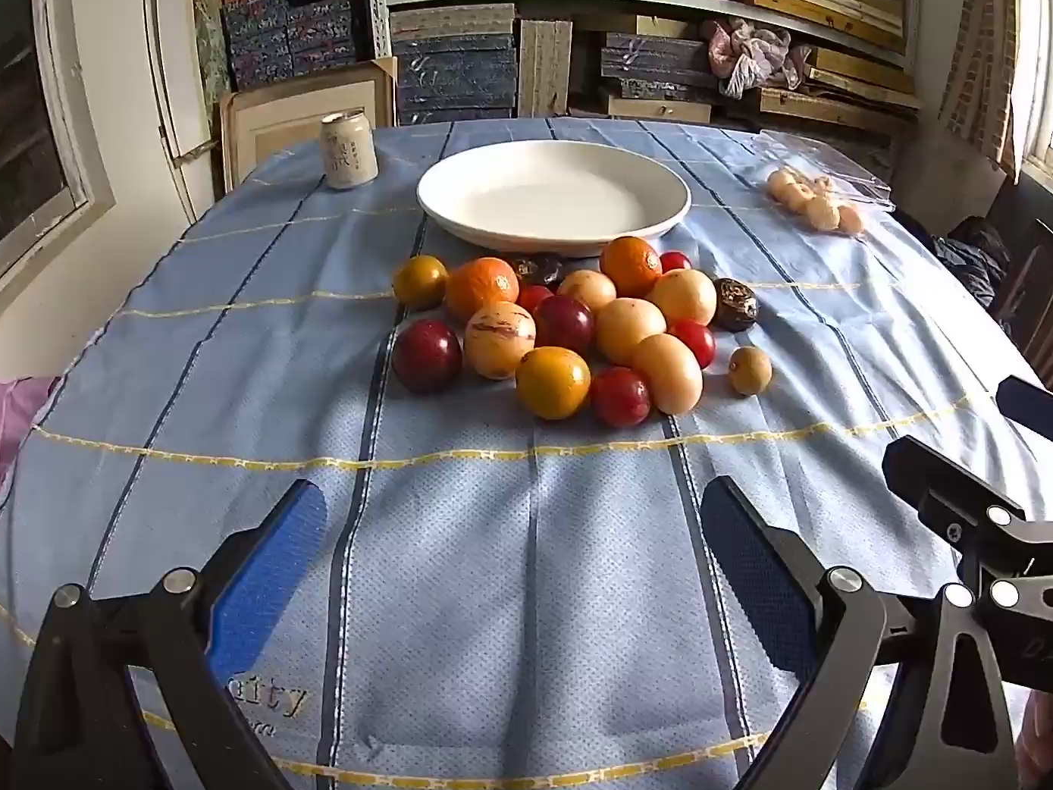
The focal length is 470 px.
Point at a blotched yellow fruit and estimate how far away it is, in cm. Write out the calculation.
Position in the image: (625, 321)
Edges: (600, 351), (652, 303)
Size in pixels = √((652 - 600)² + (351 - 303)²) = 71 px
Physical size ≈ 4.4 cm
Depth = focal length × physical size / size in pixels = 470 × 4.4 / 71 = 29.1 cm
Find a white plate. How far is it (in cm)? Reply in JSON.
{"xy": [565, 198], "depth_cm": 45.8}
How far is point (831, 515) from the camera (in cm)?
19.3
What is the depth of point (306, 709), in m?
0.133
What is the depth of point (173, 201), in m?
1.174
